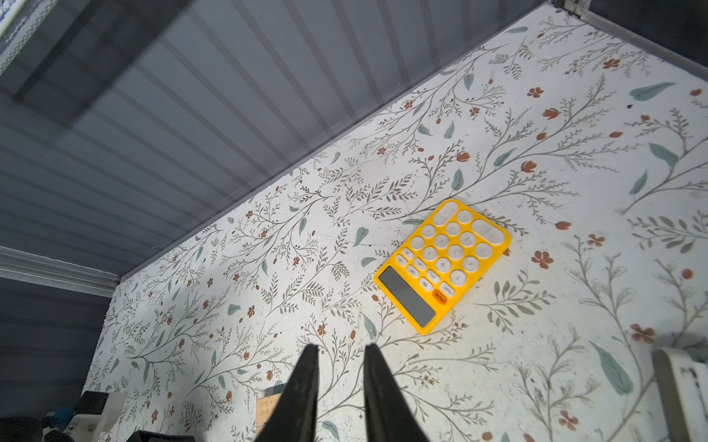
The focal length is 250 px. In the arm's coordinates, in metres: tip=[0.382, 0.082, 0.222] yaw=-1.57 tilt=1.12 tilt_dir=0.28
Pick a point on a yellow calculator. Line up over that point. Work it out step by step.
Yellow calculator: pixel (455, 244)
Going straight down, the gripper lands at: (440, 375)
Offset right in the picture ~ 0.045 m
Offset up in the picture ~ 0.118 m
Picture right, in the arm's axes = (cos(yaw), sin(yaw)) = (cos(-1.57), sin(-1.57)) = (0.001, -1.000)
Picture up, in the arm's axes = (-sin(yaw), cos(yaw)) = (1.000, 0.001)
Move = offset right * picture right + offset up * picture up = 0.045 * (0.001, -1.000) + 0.118 * (1.000, 0.001) = (0.118, -0.045) m
Target = tip + move = (0.382, 0.082) + (0.118, -0.045) = (0.500, 0.037) m
Distance to move = sqrt(0.118**2 + (-0.045)**2) = 0.126 m
Lined up before moving (within 0.02 m)? 0.126 >= 0.02, so no
